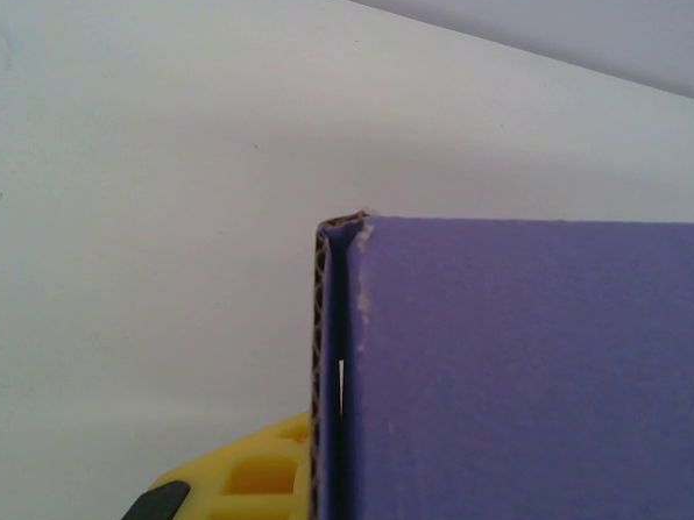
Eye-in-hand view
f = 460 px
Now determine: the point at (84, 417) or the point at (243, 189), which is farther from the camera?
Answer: point at (243, 189)
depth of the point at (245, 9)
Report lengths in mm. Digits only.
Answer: 334
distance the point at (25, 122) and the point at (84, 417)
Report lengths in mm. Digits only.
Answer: 164
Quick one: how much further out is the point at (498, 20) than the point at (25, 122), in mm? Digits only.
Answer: 161
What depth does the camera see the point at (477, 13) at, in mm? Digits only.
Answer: 401
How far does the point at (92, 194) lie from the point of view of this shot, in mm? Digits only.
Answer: 235
